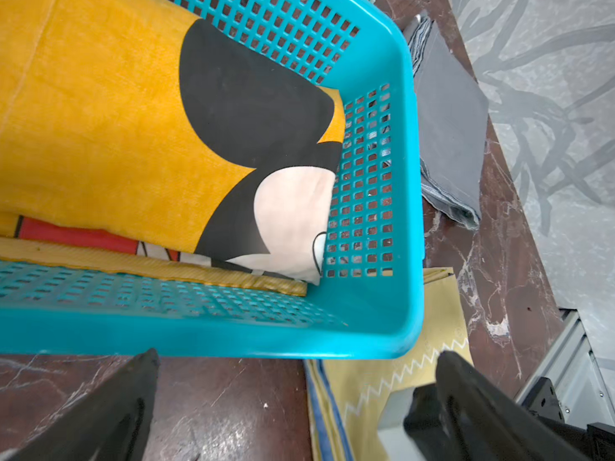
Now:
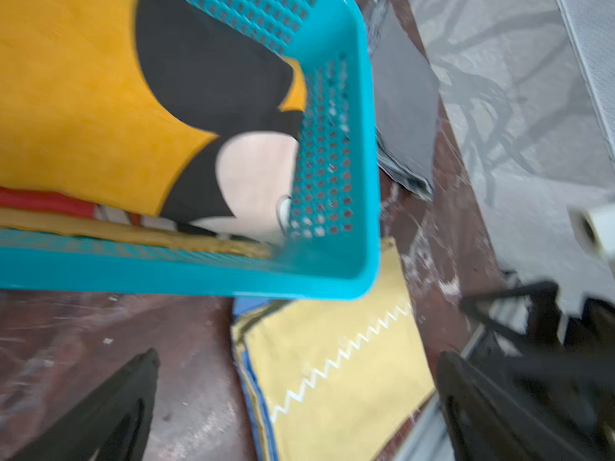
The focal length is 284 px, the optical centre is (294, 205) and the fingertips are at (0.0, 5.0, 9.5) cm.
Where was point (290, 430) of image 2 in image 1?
out of view
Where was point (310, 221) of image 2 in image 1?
[346, 259]
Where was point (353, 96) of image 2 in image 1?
[396, 128]
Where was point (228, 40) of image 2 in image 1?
[268, 73]
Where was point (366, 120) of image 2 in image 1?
[410, 153]
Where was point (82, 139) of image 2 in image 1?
[128, 178]
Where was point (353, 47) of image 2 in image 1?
[396, 77]
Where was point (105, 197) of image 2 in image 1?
[147, 235]
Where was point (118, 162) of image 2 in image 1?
[160, 200]
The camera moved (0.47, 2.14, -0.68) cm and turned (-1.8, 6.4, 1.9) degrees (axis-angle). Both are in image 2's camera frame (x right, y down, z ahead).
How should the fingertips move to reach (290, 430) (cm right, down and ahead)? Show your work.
In image 1: out of view, so can't triangulate
Estimated depth ~ 24.3 cm
Right of the camera ~ -0.4 cm
Down from the camera ~ 18.0 cm
Offset = (right, down, depth) - fingertips = (-0.4, 18.0, 24.3) - (0.0, 5.0, 9.5) = (-0.4, 13.0, 14.8) cm
Between the fingers? no
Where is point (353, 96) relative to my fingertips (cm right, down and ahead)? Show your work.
In image 1: (396, 128)
Lens distortion: small, but non-square pixels can throw off triangulation
Estimated depth ~ 25.6 cm
Right of the camera ~ 5.3 cm
Down from the camera ~ -9.2 cm
Offset = (right, down, depth) - fingertips = (5.3, -9.2, 25.6) - (0.0, 5.0, 9.5) = (5.3, -14.2, 16.1) cm
Between the fingers? no
